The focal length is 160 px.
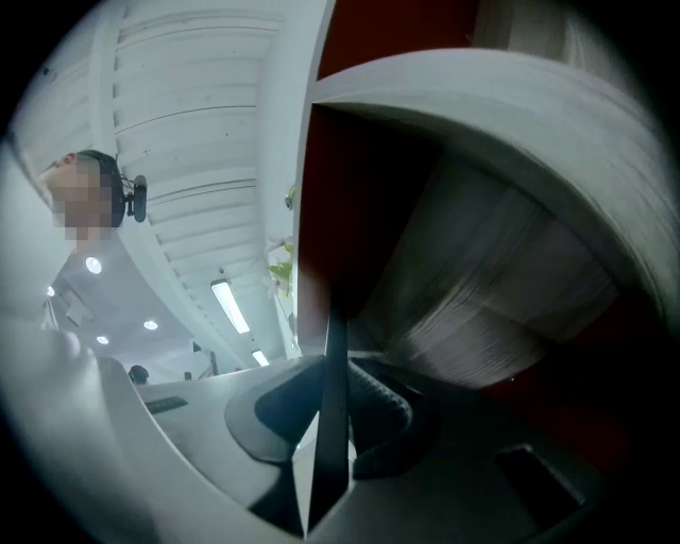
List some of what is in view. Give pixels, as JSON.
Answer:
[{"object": "thin dark strip", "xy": [330, 414]}]

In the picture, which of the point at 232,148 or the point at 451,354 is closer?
the point at 451,354

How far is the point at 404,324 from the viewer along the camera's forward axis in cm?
20.7

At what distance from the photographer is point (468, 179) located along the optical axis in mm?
104

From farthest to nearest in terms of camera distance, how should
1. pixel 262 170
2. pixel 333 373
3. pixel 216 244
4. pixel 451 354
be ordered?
pixel 216 244 > pixel 262 170 > pixel 451 354 > pixel 333 373

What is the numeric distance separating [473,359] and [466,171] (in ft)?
0.60

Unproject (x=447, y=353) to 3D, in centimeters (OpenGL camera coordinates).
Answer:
(12.6, -9.6, -15.4)

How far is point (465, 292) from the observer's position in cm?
13.0

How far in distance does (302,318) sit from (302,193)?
151 millimetres

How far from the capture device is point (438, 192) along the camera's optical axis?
0.433ft

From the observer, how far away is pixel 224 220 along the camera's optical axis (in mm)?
1376

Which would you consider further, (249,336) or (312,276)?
(249,336)

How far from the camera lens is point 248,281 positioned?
2003 mm

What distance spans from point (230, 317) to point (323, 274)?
7.149 ft

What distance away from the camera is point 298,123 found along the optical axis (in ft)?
1.18

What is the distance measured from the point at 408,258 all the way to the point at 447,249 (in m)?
0.05

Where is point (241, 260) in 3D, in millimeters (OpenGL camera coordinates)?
(-1196, 121, -1767)

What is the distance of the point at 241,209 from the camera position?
1.41 m
